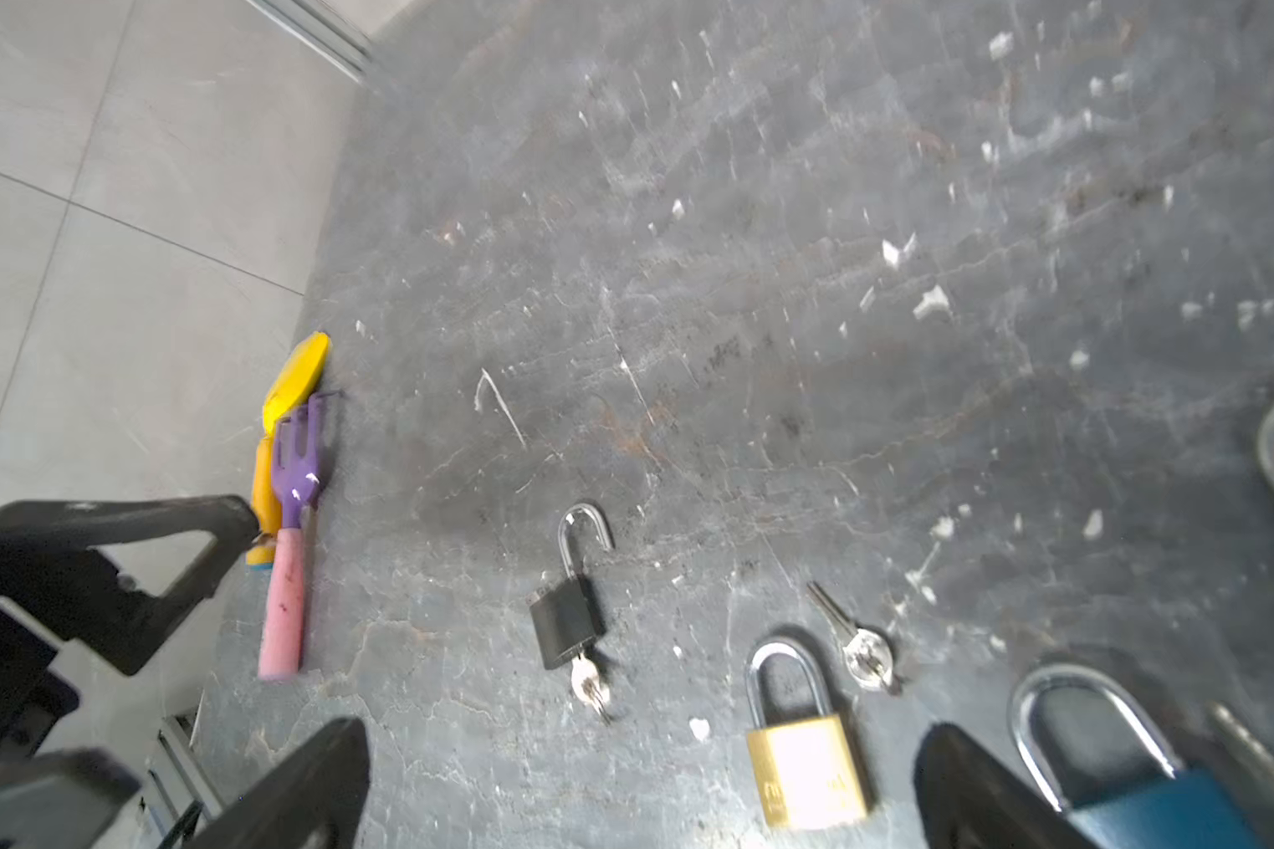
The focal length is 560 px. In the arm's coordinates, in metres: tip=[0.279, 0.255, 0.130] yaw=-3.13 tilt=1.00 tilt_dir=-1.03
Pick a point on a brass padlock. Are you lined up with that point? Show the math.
Brass padlock: at (805, 763)
Spot straight below the gripper: (862, 696)
Offset right in the picture ≈ -0.017 m
Offset up in the picture ≈ -0.018 m
Picture right, in the arm's axes = (cos(yaw), sin(yaw)) = (cos(-3.13), sin(-3.13)) = (-1.000, -0.012)
Picture up, in the arm's axes = (-sin(yaw), cos(yaw)) = (0.012, -1.000)
Move = offset right × picture right + offset up × picture up = -0.017 × (-1.000, -0.012) + (-0.018) × (0.012, -1.000) = (0.017, 0.018) m
New position = tip + move = (0.279, 0.255) + (0.017, 0.018) = (0.296, 0.273) m
Length of the move = √(0.017² + 0.018²) = 0.025 m
Lined up (within 0.02 m)? 0.025 ≥ 0.02, so no
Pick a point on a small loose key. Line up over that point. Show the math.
Small loose key: at (858, 650)
Spot straight below the gripper: (862, 696)
Offset right in the picture ≈ 0.001 m
Offset up in the picture ≈ 0.014 m
Picture right, in the arm's axes = (cos(yaw), sin(yaw)) = (cos(-3.13), sin(-3.13)) = (-1.000, -0.012)
Picture up, in the arm's axes = (-sin(yaw), cos(yaw)) = (0.012, -1.000)
Move = offset right × picture right + offset up × picture up = 0.001 × (-1.000, -0.012) + 0.014 × (0.012, -1.000) = (-0.001, -0.014) m
New position = tip + move = (0.279, 0.255) + (-0.001, -0.014) = (0.278, 0.241) m
Length of the move = √((-0.001)² + (-0.014)²) = 0.014 m
Lined up already (within 0.02 m)? 0.014 < 0.02, so yes
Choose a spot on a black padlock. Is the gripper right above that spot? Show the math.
Black padlock: at (567, 619)
Spot straight below the gripper: (862, 696)
Offset right in the picture ≈ -0.123 m
Offset up in the picture ≈ 0.025 m
Picture right, in the arm's axes = (cos(yaw), sin(yaw)) = (cos(-3.13), sin(-3.13)) = (-1.000, -0.012)
Picture up, in the arm's axes = (-sin(yaw), cos(yaw)) = (0.012, -1.000)
Move = offset right × picture right + offset up × picture up = -0.123 × (-1.000, -0.012) + 0.025 × (0.012, -1.000) = (0.123, -0.024) m
New position = tip + move = (0.279, 0.255) + (0.123, -0.024) = (0.402, 0.231) m
Length of the move = √(0.123² + (-0.024)²) = 0.125 m
Lined up (within 0.02 m)? 0.125 ≥ 0.02, so no
